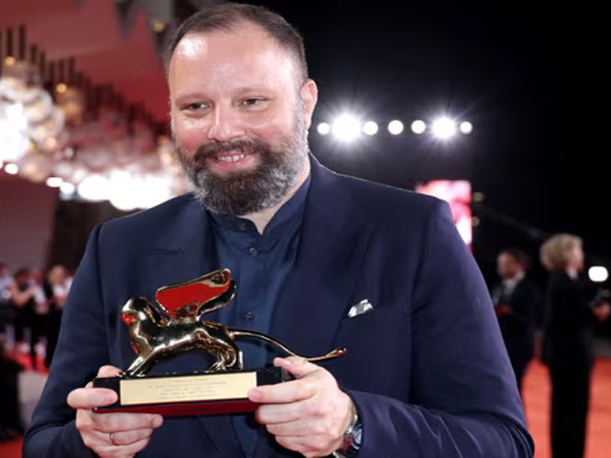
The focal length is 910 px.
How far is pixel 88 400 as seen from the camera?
1.24 metres

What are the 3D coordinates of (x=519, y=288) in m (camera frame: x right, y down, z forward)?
(1.73, 0.48, 7.39)

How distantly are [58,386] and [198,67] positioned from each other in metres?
0.61

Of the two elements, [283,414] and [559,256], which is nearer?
[283,414]

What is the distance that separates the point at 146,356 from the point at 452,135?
1343cm

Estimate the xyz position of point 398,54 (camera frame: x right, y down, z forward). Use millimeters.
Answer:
(1380, -2582, 13461)

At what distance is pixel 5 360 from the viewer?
8.67 m

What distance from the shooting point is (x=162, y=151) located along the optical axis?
15131 millimetres

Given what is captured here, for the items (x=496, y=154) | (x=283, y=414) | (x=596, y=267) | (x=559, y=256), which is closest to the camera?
(x=283, y=414)

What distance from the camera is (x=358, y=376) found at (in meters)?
1.45

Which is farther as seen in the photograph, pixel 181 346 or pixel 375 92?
pixel 375 92

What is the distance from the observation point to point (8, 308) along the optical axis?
11.1 meters

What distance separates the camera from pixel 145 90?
16.1 metres

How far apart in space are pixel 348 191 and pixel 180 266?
332mm

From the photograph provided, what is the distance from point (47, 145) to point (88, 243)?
683cm

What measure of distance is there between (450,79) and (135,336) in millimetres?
12672

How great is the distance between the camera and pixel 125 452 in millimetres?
1309

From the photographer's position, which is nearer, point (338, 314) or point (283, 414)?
point (283, 414)

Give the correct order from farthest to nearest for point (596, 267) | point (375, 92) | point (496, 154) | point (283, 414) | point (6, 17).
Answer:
1. point (496, 154)
2. point (596, 267)
3. point (375, 92)
4. point (6, 17)
5. point (283, 414)

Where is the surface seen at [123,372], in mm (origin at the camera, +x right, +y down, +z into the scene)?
(-269, 212, 1330)

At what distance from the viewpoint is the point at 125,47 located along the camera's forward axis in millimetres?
12616

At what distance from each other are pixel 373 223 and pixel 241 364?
37 cm

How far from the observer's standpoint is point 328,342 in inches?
56.9
